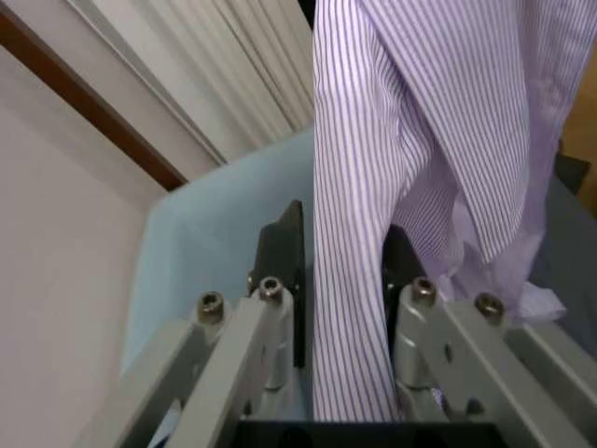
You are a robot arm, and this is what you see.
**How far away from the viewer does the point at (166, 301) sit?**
54 cm, roughly.

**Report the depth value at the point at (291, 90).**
It's about 118 cm away.

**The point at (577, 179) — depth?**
Somewhere near 85 cm.

